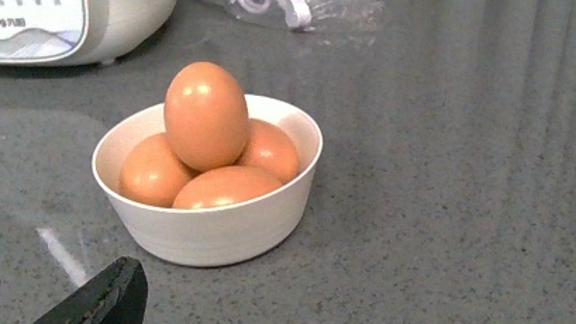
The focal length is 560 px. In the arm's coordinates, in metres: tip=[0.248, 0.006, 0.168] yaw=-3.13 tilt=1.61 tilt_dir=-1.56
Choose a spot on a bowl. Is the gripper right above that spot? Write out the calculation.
Bowl: at (207, 227)
Where the gripper would land: below the image
Error right in the image ≈ -0.061 m
Error up in the image ≈ 0.125 m
Image right, in the arm's axes = (cos(yaw), sin(yaw)) = (cos(-3.13), sin(-3.13)) = (-1.000, -0.012)
Image up, in the arm's axes = (-sin(yaw), cos(yaw)) = (0.012, -1.000)
Move = error right * image right + error up * image up = -0.061 * (-1.000, -0.012) + 0.125 * (0.012, -1.000) = (0.062, -0.124) m
Goal = tip + move = (0.248, 0.006) + (0.062, -0.124) = (0.310, -0.118) m
Distance to move = sqrt(0.062^2 + (-0.124)^2) = 0.139 m
Lined up (within 0.02 m)? 0.139 >= 0.02, so no
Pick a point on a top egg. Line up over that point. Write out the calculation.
Top egg: at (207, 117)
Where the gripper would land: below the image
Error right in the image ≈ -0.063 m
Error up in the image ≈ 0.165 m
Image right, in the arm's axes = (cos(yaw), sin(yaw)) = (cos(-3.13), sin(-3.13)) = (-1.000, -0.012)
Image up, in the arm's axes = (-sin(yaw), cos(yaw)) = (0.012, -1.000)
Move = error right * image right + error up * image up = -0.063 * (-1.000, -0.012) + 0.165 * (0.012, -1.000) = (0.065, -0.164) m
Goal = tip + move = (0.248, 0.006) + (0.065, -0.164) = (0.313, -0.158) m
Distance to move = sqrt(0.065^2 + (-0.164)^2) = 0.176 m
Lined up already (within 0.02 m)? 0.176 >= 0.02, so no
